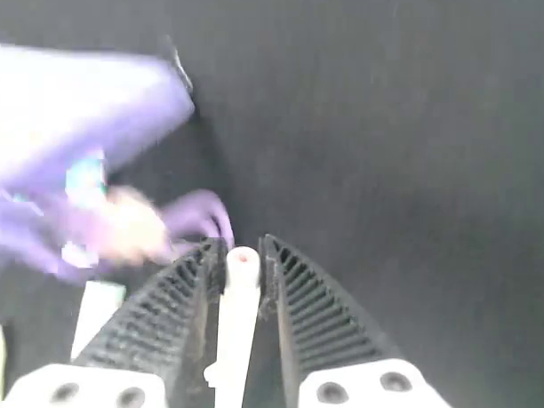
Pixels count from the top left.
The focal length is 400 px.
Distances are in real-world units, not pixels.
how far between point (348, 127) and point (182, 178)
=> 105mm
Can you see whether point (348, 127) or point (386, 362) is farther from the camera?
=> Point (348, 127)
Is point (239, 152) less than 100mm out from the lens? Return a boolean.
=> False
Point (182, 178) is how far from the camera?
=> 244mm
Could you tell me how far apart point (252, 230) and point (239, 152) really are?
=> 48mm
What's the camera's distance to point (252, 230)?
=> 237mm
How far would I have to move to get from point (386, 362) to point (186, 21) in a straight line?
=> 239mm
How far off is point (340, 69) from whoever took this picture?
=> 244mm
